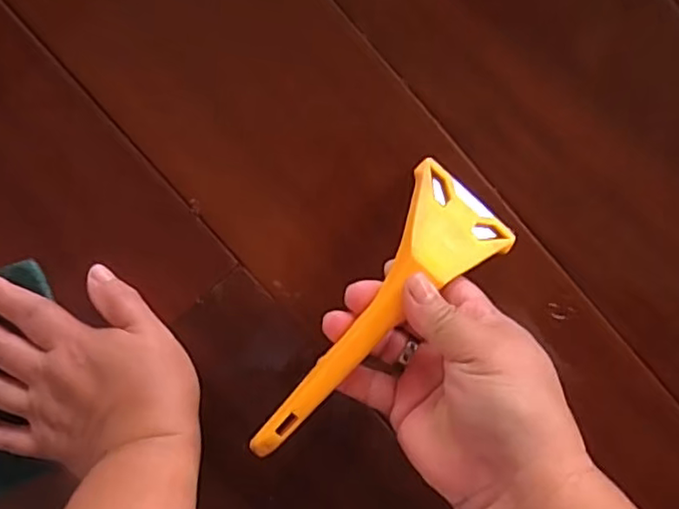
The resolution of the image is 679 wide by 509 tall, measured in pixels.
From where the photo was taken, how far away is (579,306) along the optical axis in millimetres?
332

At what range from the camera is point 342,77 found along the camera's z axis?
0.323 m

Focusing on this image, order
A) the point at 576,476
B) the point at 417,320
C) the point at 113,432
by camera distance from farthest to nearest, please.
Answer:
the point at 113,432 → the point at 417,320 → the point at 576,476

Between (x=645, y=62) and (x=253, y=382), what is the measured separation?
10.40 inches

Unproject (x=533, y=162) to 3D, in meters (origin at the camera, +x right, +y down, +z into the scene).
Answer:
(0.102, -0.048, 0.328)

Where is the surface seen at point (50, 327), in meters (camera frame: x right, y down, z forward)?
(-0.147, 0.037, 0.319)

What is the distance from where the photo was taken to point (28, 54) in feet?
1.078

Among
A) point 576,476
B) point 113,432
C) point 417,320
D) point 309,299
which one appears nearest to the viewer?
point 576,476

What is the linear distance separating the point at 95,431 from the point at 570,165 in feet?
0.910

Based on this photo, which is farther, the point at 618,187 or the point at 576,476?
the point at 618,187

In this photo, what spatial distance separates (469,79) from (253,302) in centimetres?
16.3

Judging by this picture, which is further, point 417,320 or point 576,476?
point 417,320

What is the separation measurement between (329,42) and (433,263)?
126 millimetres

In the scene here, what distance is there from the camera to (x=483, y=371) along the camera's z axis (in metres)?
0.250

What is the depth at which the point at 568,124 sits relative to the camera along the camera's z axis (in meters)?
0.327

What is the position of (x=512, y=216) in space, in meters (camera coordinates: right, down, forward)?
(0.091, -0.020, 0.328)

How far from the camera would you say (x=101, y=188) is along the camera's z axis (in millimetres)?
335

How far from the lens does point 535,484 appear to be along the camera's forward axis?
238 mm

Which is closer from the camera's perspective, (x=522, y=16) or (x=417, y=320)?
(x=417, y=320)

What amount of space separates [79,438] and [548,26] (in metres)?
0.318

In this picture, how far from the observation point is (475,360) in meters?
0.254

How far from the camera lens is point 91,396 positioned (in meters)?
0.308
